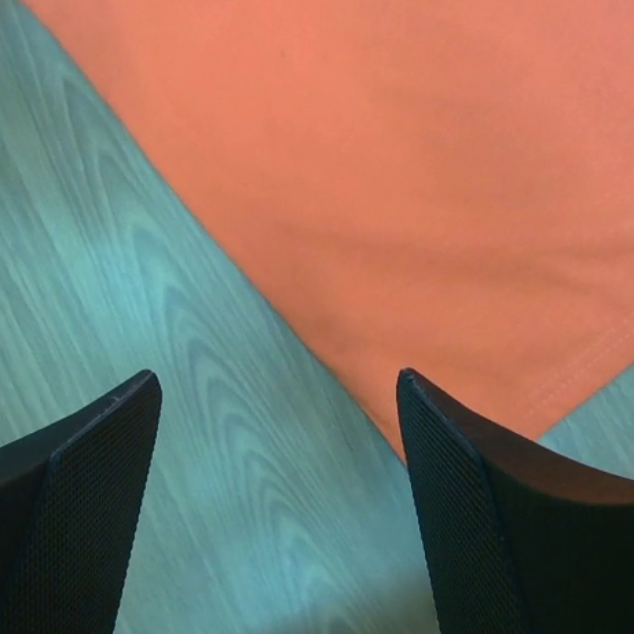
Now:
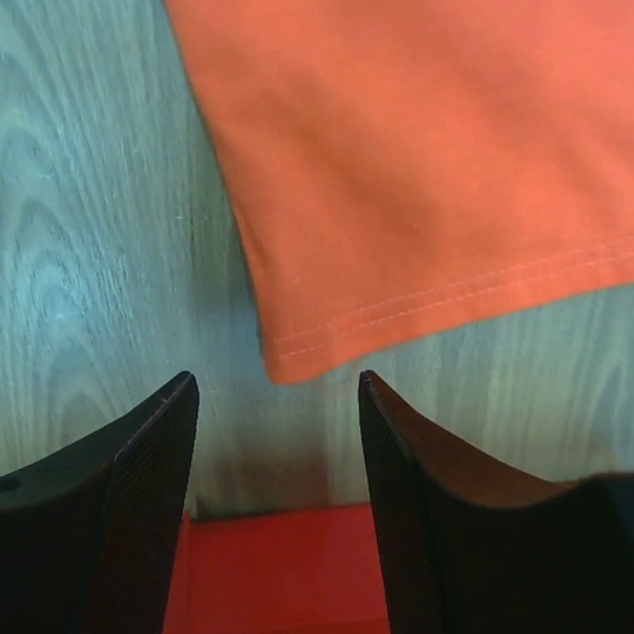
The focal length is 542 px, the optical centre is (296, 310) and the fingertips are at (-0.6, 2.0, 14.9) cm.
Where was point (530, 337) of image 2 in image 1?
[626, 409]
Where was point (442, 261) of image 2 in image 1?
[514, 383]
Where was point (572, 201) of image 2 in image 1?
[581, 304]
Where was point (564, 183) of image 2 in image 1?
[566, 296]
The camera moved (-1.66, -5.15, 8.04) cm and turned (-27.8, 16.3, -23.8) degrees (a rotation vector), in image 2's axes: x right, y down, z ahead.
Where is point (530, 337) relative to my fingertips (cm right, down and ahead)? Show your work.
Match in image 1: (626, 409)
Lens distortion: small
With the camera's turn undone = (626, 409) rotated by (27.8, -16.3, 23.8) degrees = (433, 232)
Disparity in y = 232 − 337 = -105 px
Pixels from centre = 232 − 310 = -78 px
Depth = (focal length × move down − pixels from centre × move ahead) ÷ disparity = (542 × (-5.15) − (-78) × 8.04) ÷ (-105) = (-2791.3 − (-627.12)) ÷ (-105) = -2164.18 ÷ (-105) = 20.6 cm
Right of the camera = (x − centre x) × depth ÷ focal length = (530 − 296) × 20.6 ÷ 542 = 8.9 cm
Down from the camera = (y − centre y) × depth ÷ focal length = (337 − 310) × 20.6 ÷ 542 = 1.0 cm
Offset = (right, down, depth) − fingertips = (8.9, 1.0, 20.6) − (-0.6, 2.0, 14.9) = (9.5, -1.0, 5.7) cm
Between the fingers? no
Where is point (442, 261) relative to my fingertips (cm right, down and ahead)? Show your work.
Match in image 1: (514, 383)
Lens distortion: small
With the camera's turn undone = (514, 383) rotated by (27.8, -16.3, 23.8) degrees = (362, 171)
Disparity in y = 171 − 261 = -90 px
Pixels from centre = 171 − 310 = -139 px
Depth = (focal length × move down − pixels from centre × move ahead) ÷ disparity = (542 × (-5.15) − (-139) × 8.04) ÷ (-90) = (-2791.3 − (-1117.56)) ÷ (-90) = -1673.74 ÷ (-90) = 18.6 cm
Right of the camera = (x − centre x) × depth ÷ focal length = (442 − 296) × 18.6 ÷ 542 = 5.0 cm
Down from the camera = (y − centre y) × depth ÷ focal length = (261 − 310) × 18.6 ÷ 542 = -1.7 cm
Offset = (right, down, depth) − fingertips = (5.0, -1.7, 18.6) − (-0.6, 2.0, 14.9) = (5.6, -3.7, 3.7) cm
Between the fingers? no
